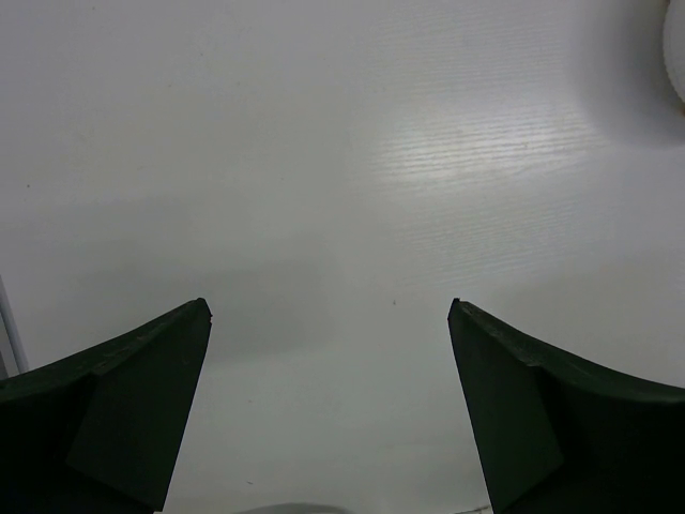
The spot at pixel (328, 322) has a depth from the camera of 13.5 inches.
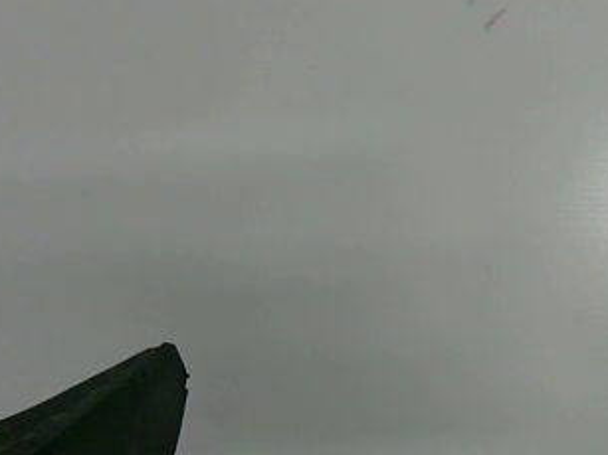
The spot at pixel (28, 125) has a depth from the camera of 15.6 inches.
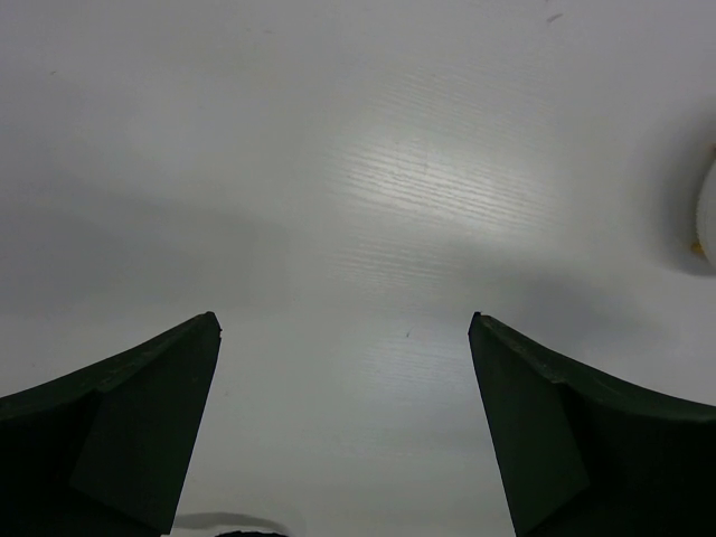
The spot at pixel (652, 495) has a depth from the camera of 2.4 inches.
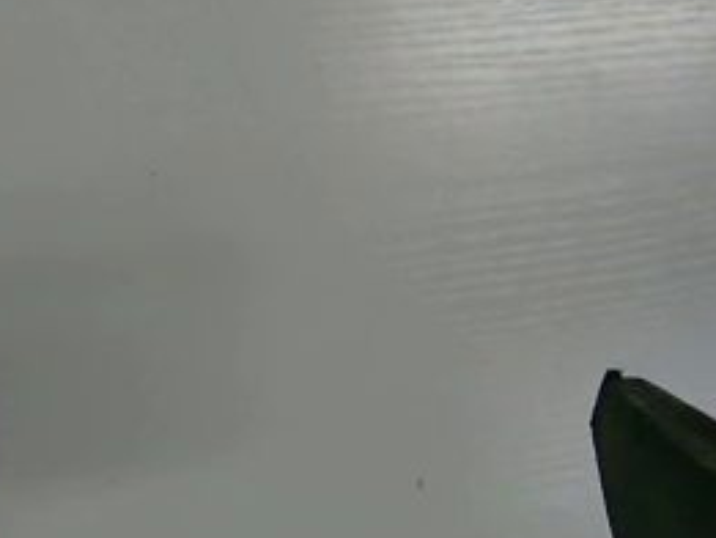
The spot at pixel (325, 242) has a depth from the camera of 13.3 inches.
